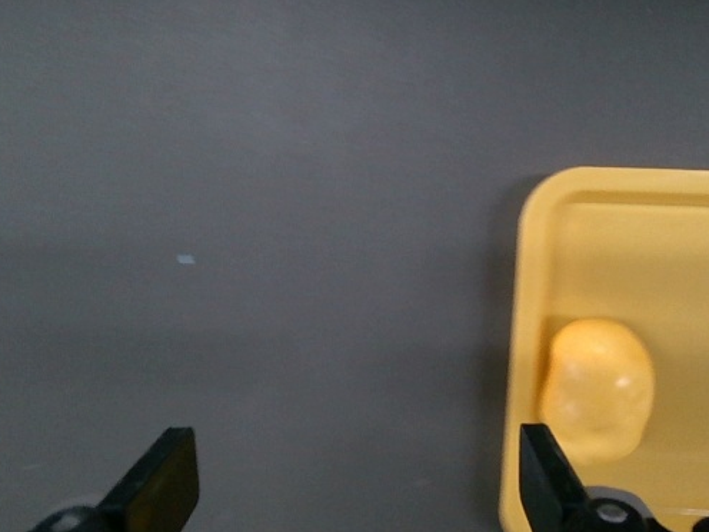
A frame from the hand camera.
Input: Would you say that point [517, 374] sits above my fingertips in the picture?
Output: yes
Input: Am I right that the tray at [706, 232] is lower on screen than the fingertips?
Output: no
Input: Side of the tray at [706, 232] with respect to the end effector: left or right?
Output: right
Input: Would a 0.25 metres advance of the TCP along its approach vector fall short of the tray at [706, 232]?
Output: no
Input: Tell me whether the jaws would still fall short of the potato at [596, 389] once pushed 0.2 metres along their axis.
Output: no
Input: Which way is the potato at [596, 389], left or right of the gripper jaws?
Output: right
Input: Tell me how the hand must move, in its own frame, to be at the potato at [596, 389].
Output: right: 0.129 metres, down: 0.033 metres, forward: 0.158 metres
